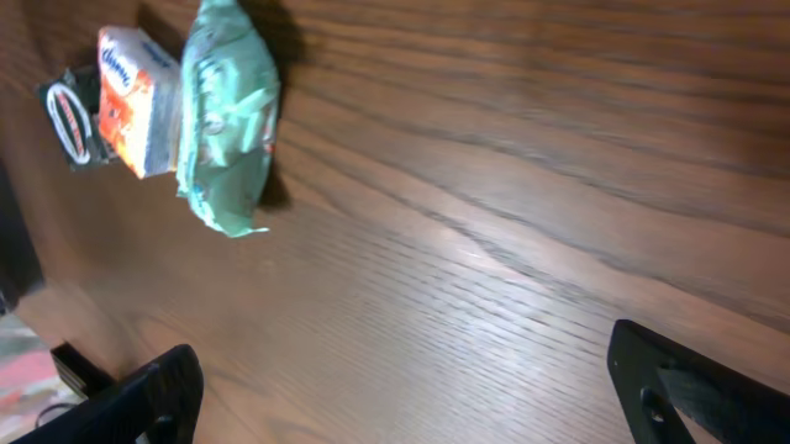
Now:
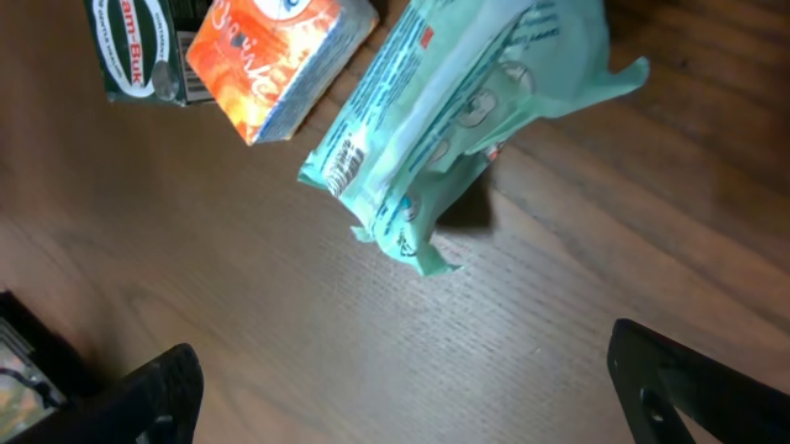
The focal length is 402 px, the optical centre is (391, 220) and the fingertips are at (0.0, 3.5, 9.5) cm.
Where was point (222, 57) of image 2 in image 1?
[110, 125]
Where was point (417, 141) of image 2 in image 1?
[189, 149]
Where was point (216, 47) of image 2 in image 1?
[107, 120]
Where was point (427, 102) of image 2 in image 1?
[186, 125]
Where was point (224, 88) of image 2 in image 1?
[117, 145]
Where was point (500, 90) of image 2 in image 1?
[213, 108]
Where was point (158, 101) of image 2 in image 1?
[95, 163]
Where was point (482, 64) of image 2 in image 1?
[194, 96]
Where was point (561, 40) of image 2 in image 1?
[223, 73]
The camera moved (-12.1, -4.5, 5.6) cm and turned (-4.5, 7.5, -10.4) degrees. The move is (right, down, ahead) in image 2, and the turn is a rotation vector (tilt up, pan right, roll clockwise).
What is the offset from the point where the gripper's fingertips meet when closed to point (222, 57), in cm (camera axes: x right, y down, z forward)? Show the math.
In image 1: (110, 125)
Lens distortion: small
Corrected for the turn = (110, 125) rotated by (4.5, -7.5, 10.4) degrees = (43, 17)
Disparity in x = 43 − 222 = -179 px
Pixels from centre = 43 − 391 = -348 px
Depth = (focal length × move right − pixels from centre × move ahead) ÷ disparity = (402 × (-12.1) − (-348) × 5.6) ÷ (-179) = (-4864.2 − (-1948.8)) ÷ (-179) = -2915.4 ÷ (-179) = 16.3 cm
Right of the camera = (x − centre x) × depth ÷ focal length = (222 − 391) × 16.3 ÷ 402 = -6.9 cm
Down from the camera = (y − centre y) × depth ÷ focal length = (57 − 220) × 16.3 ÷ 402 = -6.6 cm
From the fingertips = (right, down, depth) − fingertips = (-6.9, -6.6, 16.3) − (0.0, 3.5, 9.5) = (-6.9, -10.1, 6.8) cm
If I closed now, would that point be between the fingertips? no
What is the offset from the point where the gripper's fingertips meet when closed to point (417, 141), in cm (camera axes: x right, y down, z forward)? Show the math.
In image 1: (189, 149)
Lens distortion: small
Corrected for the turn = (189, 149) rotated by (4.5, -7.5, 10.4) degrees = (134, 65)
Disparity in x = 134 − 417 = -283 px
Pixels from centre = 134 − 391 = -257 px
Depth = (focal length × move right − pixels from centre × move ahead) ÷ disparity = (402 × (-12.1) − (-257) × 5.6) ÷ (-283) = (-4864.2 − (-1439.2)) ÷ (-283) = -3425 ÷ (-283) = 12.1 cm
Right of the camera = (x − centre x) × depth ÷ focal length = (417 − 391) × 12.1 ÷ 402 = 0.8 cm
Down from the camera = (y − centre y) × depth ÷ focal length = (141 − 220) × 12.1 ÷ 402 = -2.4 cm
From the fingertips = (right, down, depth) − fingertips = (0.8, -2.4, 12.1) − (0.0, 3.5, 9.5) = (0.8, -5.9, 2.6) cm
If I closed now, would that point be between the fingertips? no
